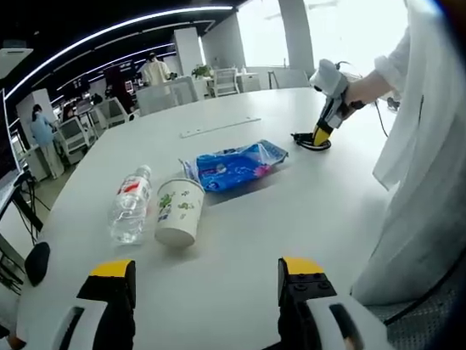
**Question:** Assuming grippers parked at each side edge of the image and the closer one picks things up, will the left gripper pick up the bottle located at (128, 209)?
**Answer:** Yes

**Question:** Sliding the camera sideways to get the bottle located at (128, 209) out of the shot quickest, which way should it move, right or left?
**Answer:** Right

